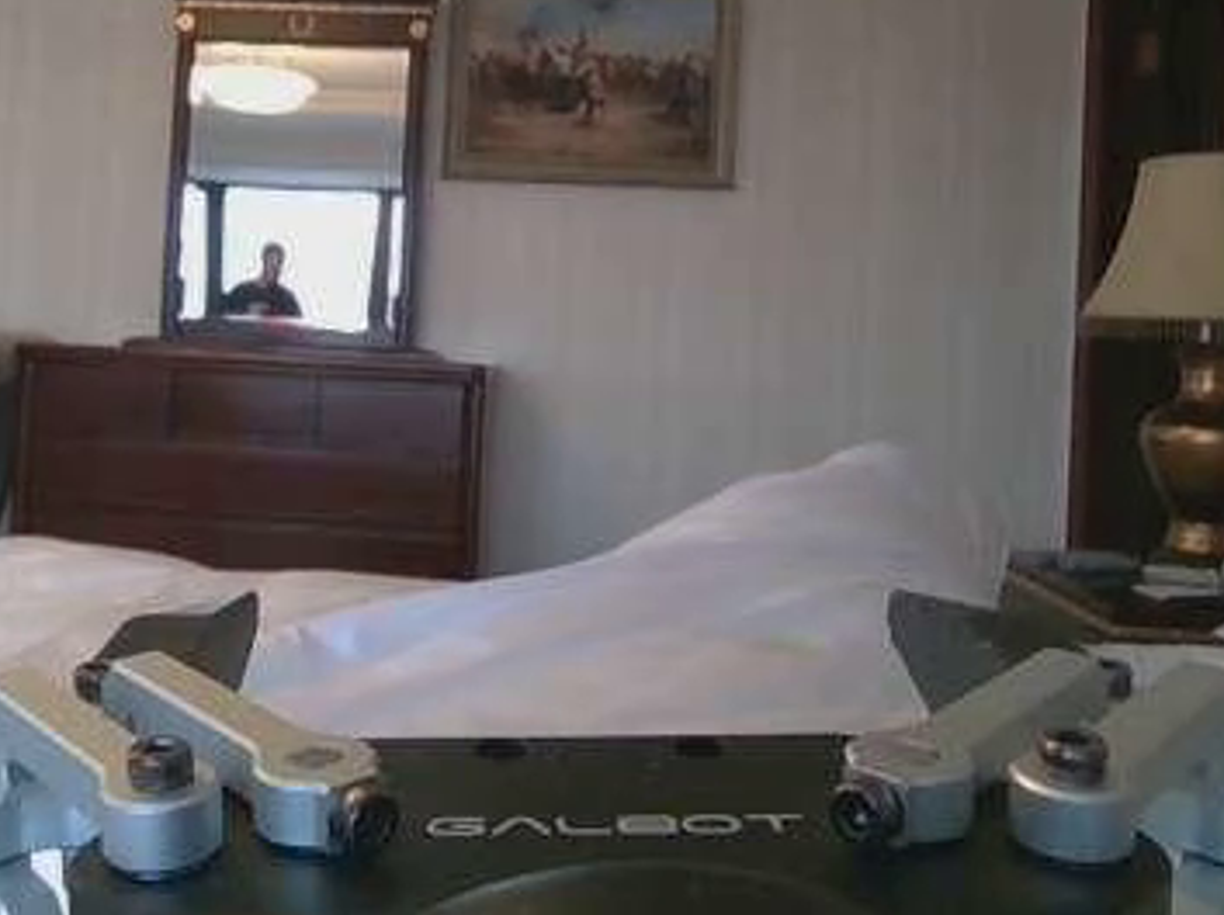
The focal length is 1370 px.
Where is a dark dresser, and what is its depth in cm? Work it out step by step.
Position in the image: (234, 459)
Edge pixels: (20, 447), (481, 467)
Span in pixels = sqrt((481 - 20)^2 + (467 - 447)^2) = 461 px
Physical span ≈ 112.0 cm
Distance from the camera = focal length * physical span / span in pixels = 1370 * 112.0 / 461 = 332.8 cm
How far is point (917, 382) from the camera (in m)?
3.644
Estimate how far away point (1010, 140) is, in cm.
365.8
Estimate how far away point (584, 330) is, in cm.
369.8
